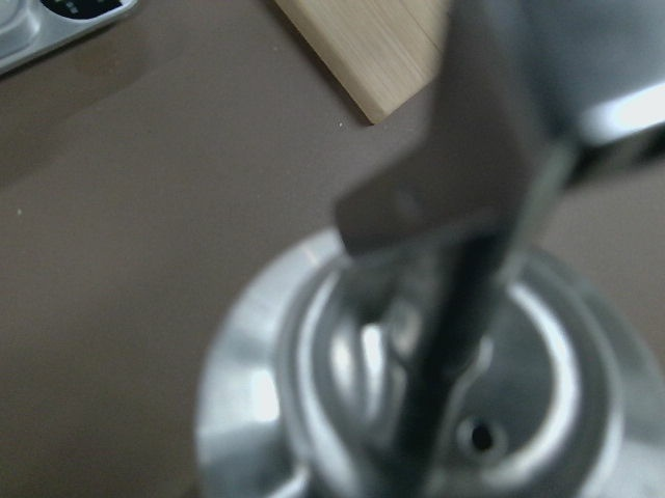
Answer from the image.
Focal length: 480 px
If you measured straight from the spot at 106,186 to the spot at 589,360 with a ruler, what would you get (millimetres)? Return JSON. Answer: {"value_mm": 245}
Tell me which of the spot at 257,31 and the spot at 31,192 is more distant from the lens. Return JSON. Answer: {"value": "spot at 257,31"}
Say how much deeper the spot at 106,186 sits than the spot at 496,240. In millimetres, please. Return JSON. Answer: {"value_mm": 112}
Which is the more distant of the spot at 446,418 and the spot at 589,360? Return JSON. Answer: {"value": "spot at 589,360"}
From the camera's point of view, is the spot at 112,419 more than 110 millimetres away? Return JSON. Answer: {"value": true}
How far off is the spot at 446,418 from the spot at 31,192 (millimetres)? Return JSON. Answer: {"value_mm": 218}
